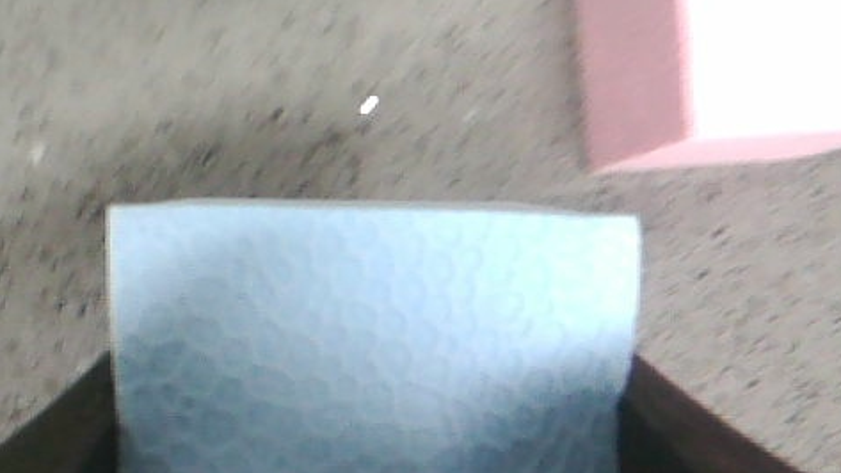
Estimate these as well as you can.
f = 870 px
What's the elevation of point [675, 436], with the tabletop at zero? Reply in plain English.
It's 6.0 inches up.
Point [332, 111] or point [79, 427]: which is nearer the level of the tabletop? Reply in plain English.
It's point [332, 111].
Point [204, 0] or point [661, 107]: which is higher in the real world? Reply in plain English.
It's point [661, 107].
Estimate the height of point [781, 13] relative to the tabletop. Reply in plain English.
Its height is 2.4 inches.
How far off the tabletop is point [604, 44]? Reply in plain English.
It's 0.7 inches up.
